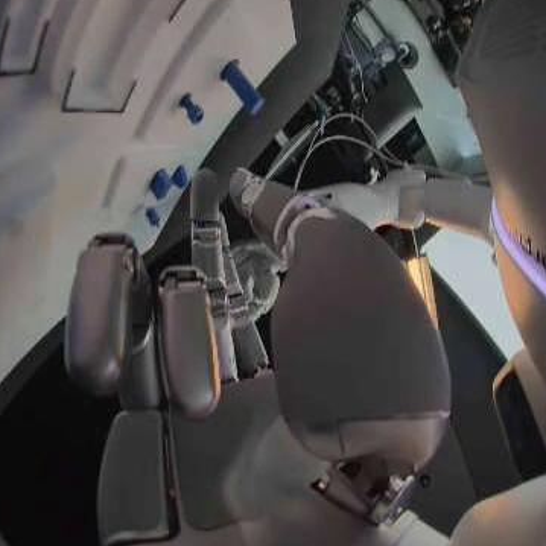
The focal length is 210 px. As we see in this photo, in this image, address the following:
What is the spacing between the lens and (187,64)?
106mm

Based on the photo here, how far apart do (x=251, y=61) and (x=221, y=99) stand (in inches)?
1.85

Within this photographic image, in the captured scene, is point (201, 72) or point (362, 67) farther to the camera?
point (362, 67)

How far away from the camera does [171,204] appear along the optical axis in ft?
0.994

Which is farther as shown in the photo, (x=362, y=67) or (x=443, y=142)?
(x=443, y=142)

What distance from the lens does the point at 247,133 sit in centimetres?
36.6

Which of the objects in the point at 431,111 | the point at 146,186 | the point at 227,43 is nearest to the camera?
the point at 227,43

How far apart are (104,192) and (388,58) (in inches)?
68.43

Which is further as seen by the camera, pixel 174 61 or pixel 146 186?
pixel 146 186

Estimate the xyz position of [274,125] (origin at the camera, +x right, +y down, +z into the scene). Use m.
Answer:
(0.004, -0.314, 0.485)

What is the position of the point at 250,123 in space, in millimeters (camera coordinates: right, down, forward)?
(-43, -221, 337)

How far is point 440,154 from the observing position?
201.9 centimetres

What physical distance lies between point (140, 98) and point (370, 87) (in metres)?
1.574

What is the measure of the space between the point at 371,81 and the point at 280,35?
1.428 meters

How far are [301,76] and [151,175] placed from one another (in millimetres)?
331

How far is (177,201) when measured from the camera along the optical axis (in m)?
0.324

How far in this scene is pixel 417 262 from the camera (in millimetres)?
688

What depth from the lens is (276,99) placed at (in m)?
0.333

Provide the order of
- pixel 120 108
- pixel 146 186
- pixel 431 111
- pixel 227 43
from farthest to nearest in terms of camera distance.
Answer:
1. pixel 431 111
2. pixel 146 186
3. pixel 227 43
4. pixel 120 108

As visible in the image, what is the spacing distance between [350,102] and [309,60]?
1.230ft

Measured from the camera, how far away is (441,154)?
201.1cm

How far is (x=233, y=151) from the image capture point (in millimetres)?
387

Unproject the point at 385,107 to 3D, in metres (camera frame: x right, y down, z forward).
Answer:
(0.786, -0.908, 1.096)
